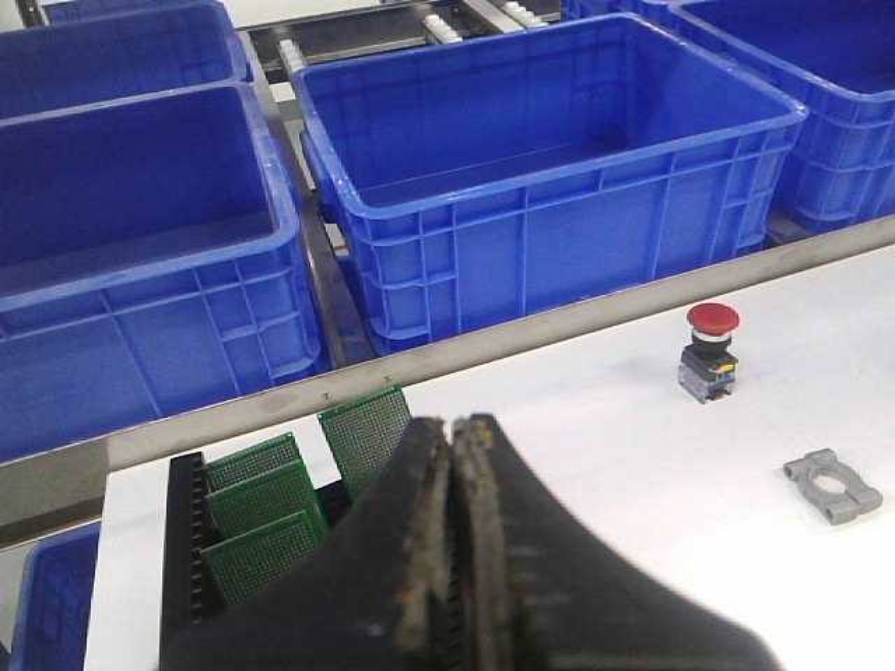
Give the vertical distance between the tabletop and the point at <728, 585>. Relative to the tabletop, the height of the point at <728, 585> is 0.0 cm.
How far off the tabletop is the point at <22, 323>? Measured up from the tabletop, the point at <22, 323> is at 15.6 cm.
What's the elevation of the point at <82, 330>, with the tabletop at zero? Measured up from the tabletop, the point at <82, 330> is at 13.7 cm.
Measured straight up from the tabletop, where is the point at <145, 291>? The point at <145, 291> is 15.8 cm above the tabletop.
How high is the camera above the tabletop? The lens's height over the tabletop is 39.5 cm.
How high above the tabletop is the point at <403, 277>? Measured up from the tabletop, the point at <403, 277> is at 10.8 cm.
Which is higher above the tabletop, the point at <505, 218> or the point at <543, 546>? The one that's higher is the point at <543, 546>.
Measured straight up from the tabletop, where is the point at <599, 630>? Measured up from the tabletop, the point at <599, 630> is at 34.0 cm.
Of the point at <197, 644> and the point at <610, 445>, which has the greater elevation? The one that's higher is the point at <197, 644>.
